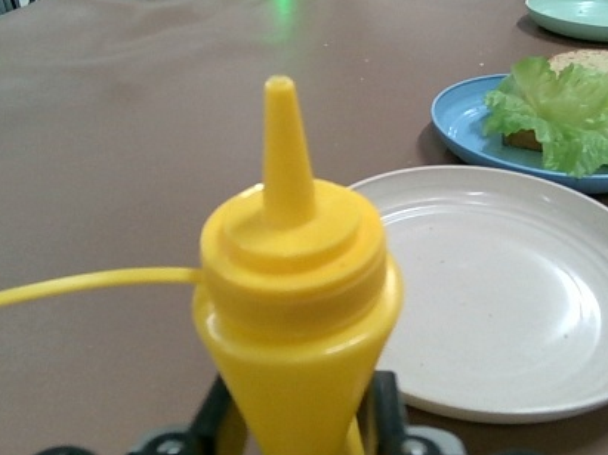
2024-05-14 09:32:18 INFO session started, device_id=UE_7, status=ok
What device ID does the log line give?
UE_7
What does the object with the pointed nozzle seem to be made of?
It seems to be made of plastic.
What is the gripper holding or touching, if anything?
The gripper is holding a yellow squeeze bottle.
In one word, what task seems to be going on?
Cooking
How far is the upright yellow squeeze bottle at column 298, row 282 from the end of the gripper fingers? (in meters) Number only.
0.073
